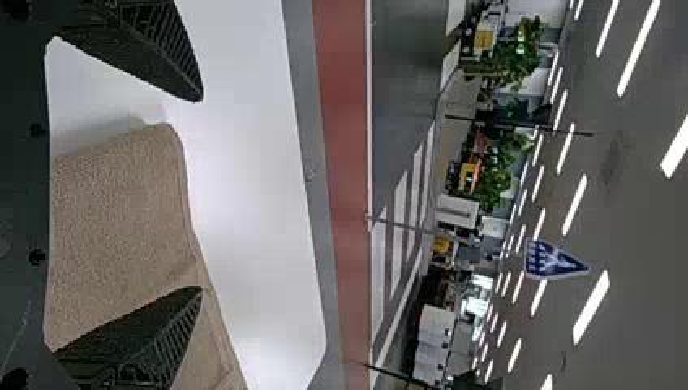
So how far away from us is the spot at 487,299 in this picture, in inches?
~416.4 inches.
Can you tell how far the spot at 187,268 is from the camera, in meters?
~0.361 meters.
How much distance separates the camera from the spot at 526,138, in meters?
~10.571 meters.
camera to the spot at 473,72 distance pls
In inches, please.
~311.7 inches.
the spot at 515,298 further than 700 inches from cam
No.
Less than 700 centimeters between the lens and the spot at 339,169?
Yes.
